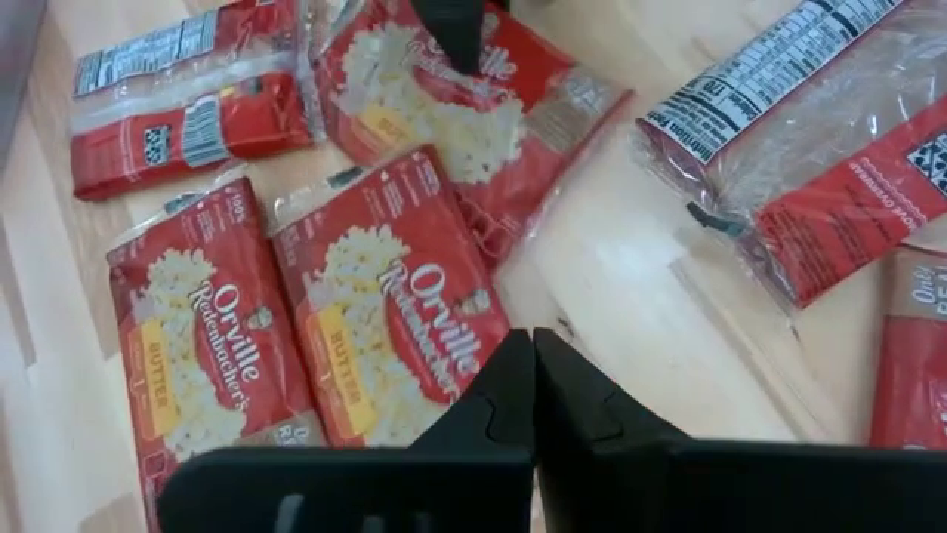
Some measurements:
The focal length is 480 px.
the packet seen at (218, 387) in-plane TCP correction:
Left 13.5 centimetres and down 7.7 centimetres.
fingertip-to-red popcorn bag seen at (188, 98) displacement:
Left 18.2 centimetres, up 5.1 centimetres and forward 20.1 centimetres.
the packet seen at (218, 387) approach depth from the fingertips:
9.7 centimetres.
